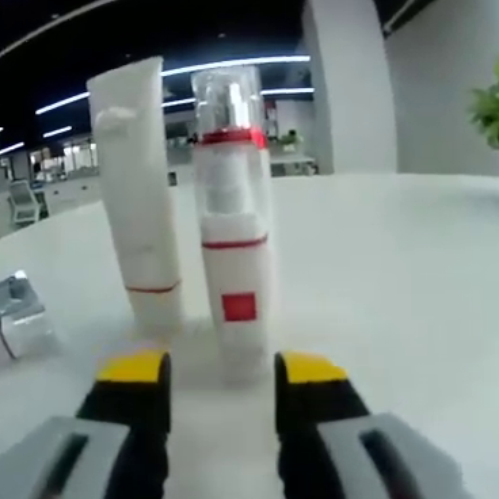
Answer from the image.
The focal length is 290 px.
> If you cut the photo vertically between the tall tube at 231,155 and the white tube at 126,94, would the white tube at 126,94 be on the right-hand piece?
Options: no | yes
no
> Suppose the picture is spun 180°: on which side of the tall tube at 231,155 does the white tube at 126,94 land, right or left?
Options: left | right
right
